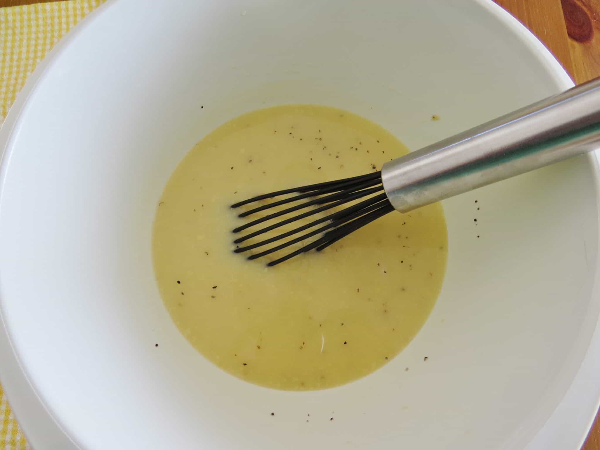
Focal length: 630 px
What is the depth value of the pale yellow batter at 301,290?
0.315 meters
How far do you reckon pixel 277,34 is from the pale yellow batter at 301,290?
0.125 meters
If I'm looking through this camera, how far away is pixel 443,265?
0.316 meters
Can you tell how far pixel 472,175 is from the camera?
0.243 meters
